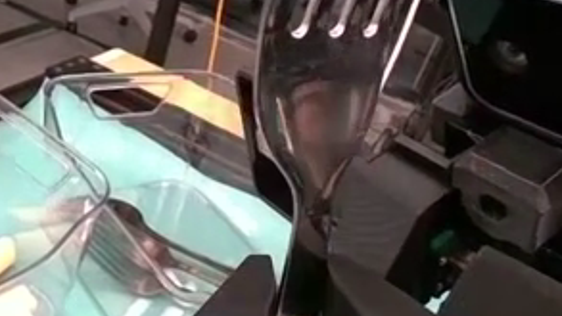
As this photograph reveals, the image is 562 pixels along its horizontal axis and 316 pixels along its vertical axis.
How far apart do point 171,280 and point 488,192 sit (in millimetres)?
330

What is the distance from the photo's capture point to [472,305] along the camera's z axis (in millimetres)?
133

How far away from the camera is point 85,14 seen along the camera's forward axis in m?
2.857

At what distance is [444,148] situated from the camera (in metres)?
0.159

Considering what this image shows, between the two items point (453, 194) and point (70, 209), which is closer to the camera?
point (453, 194)

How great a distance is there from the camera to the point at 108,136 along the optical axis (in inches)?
21.93

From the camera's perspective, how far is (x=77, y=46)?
8.686 feet

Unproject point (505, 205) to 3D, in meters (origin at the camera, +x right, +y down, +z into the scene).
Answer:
(0.050, 0.011, 0.141)

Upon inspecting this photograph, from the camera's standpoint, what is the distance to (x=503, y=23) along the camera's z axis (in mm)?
126

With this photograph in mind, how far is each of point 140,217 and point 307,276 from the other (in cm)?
39.3

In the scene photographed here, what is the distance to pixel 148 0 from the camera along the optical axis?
2842 mm

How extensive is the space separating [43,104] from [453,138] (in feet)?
1.626

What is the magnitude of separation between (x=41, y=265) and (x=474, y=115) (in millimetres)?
328

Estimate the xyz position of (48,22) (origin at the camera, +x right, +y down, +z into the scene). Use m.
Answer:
(-1.056, -0.619, 2.758)

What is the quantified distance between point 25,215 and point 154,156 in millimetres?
147

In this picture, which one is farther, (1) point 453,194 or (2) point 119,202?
(2) point 119,202

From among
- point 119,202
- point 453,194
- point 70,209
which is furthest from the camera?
point 119,202

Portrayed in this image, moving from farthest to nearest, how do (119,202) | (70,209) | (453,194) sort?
(119,202) → (70,209) → (453,194)

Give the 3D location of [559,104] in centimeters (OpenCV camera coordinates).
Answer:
(5.7, -1.1, 13.3)

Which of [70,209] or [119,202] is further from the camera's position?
[119,202]

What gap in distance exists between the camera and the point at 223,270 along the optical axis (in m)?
0.463

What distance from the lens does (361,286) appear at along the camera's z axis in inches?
3.59

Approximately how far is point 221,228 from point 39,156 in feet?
0.577
